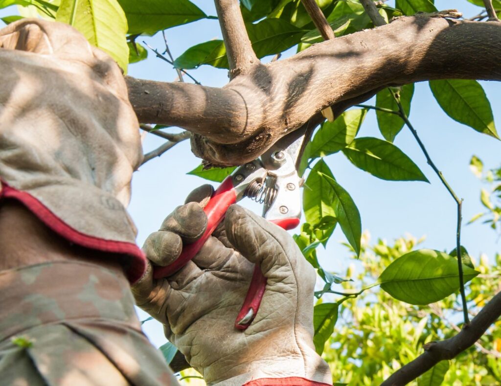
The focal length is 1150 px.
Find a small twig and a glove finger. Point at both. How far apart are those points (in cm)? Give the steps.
Small twig: pixel (451, 193), depth ≈ 108.4 cm
Glove finger: pixel (264, 244), depth ≈ 86.4 cm
Difference in the image plane ≈ 18.4 cm
Depth difference = 108.4 - 86.4 = 22.0 cm
Total distance = √(difference in the image plane² + depth difference²) = √(18.4² + 22.0²) = 28.7 cm
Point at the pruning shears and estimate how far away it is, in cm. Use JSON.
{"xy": [263, 190], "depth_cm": 93.2}
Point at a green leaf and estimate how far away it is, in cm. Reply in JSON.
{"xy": [423, 276], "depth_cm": 106.1}
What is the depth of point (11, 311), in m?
0.615
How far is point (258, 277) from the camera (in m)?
0.887
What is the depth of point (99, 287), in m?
0.635
